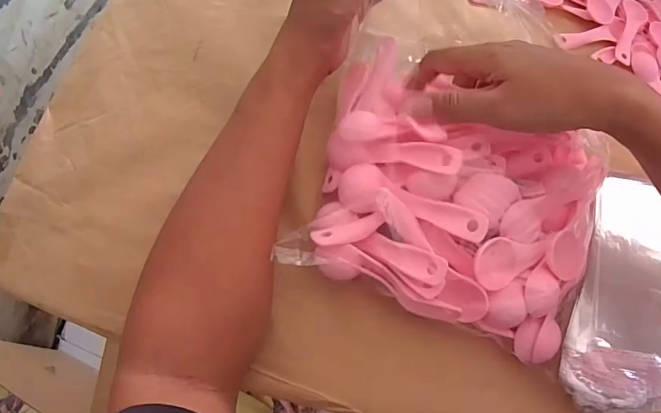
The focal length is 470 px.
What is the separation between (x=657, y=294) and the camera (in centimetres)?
31.8

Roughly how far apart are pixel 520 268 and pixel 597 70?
146 mm

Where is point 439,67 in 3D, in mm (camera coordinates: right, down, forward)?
(75, -104, 328)

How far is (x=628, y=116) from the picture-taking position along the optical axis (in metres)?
0.233

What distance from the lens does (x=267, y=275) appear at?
32.3cm

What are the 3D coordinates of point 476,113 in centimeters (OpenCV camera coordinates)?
(9.2, -6.1, 28.9)

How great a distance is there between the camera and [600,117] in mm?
244

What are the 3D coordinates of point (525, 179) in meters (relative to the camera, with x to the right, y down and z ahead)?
(0.147, -0.023, 0.335)

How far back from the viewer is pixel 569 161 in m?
0.331

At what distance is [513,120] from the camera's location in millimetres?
272

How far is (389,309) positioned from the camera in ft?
1.116

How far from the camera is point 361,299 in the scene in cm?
34.9

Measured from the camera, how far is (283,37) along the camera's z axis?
342 mm
